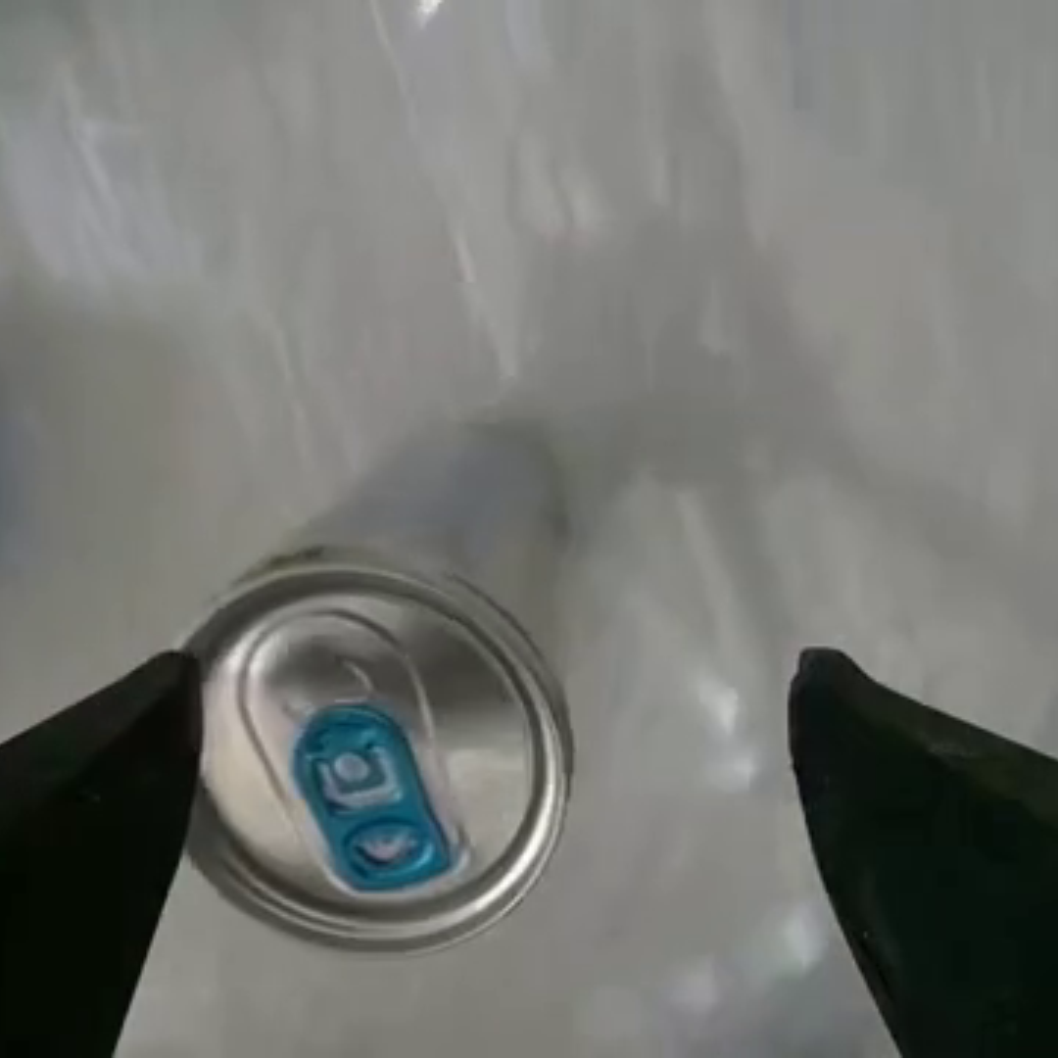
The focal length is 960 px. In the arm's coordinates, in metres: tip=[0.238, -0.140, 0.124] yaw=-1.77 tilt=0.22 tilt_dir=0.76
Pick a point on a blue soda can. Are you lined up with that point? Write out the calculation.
Blue soda can: pixel (377, 762)
Spot straight below the gripper: (510, 661)
Error right in the picture ≈ -0.017 m
Error up in the picture ≈ -0.015 m
Picture right, in the arm's axes = (cos(yaw), sin(yaw)) = (cos(-1.77), sin(-1.77)) = (-0.198, -0.980)
Picture up, in the arm's axes = (-sin(yaw), cos(yaw)) = (0.980, -0.198)
Move = error right × picture right + error up × picture up = -0.017 × (-0.198, -0.980) + (-0.015) × (0.980, -0.198) = (-0.011, 0.020) m
New position = tip + move = (0.238, -0.140) + (-0.011, 0.020) = (0.227, -0.120) m
Distance to move = √((-0.011)² + 0.020²) = 0.023 m
Lined up (within 0.02 m)? 0.023 ≥ 0.02, so no
